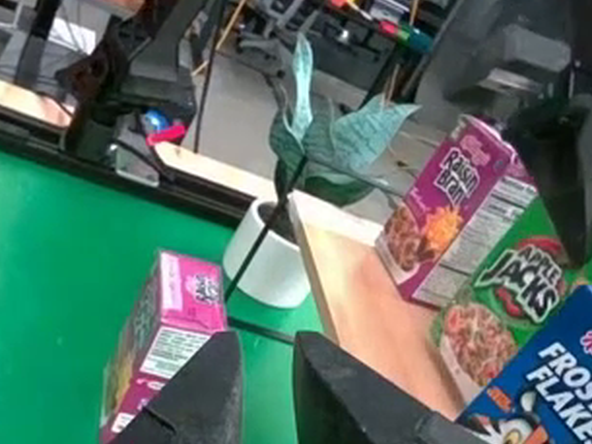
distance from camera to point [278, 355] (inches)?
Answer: 23.2 inches.
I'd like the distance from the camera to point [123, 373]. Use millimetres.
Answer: 400 millimetres.
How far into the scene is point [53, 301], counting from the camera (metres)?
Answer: 0.494 metres.
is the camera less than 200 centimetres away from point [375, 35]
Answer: Nope.
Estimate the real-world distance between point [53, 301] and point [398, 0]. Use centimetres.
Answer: 465.7 centimetres.
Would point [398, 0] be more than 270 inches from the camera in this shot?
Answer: Nope.
